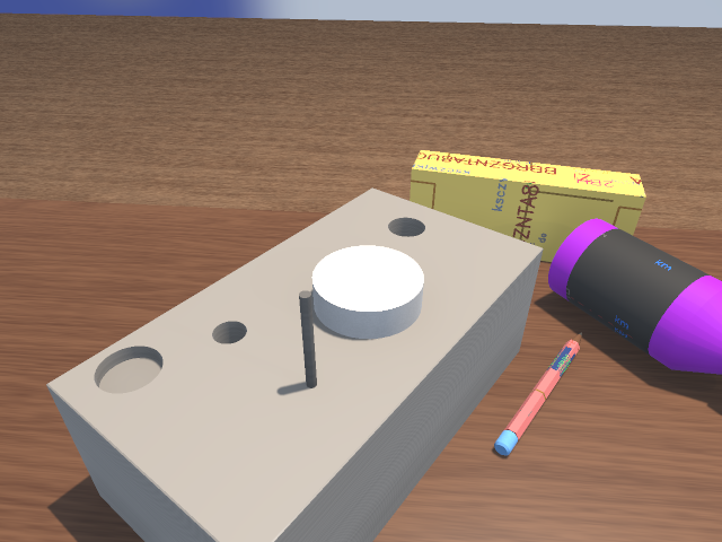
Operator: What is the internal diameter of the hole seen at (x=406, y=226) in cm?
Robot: 2.1 cm.
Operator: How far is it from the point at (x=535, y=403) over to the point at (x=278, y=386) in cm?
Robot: 15.0 cm.
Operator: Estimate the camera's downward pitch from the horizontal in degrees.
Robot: 36 degrees.
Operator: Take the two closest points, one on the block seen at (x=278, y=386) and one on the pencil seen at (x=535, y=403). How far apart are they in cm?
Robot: 2.0 cm.
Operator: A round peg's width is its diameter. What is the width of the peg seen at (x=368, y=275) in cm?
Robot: 5.0 cm.
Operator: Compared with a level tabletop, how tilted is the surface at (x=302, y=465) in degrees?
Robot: 0 degrees.
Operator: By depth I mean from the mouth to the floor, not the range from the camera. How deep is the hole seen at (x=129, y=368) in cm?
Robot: 0.7 cm.
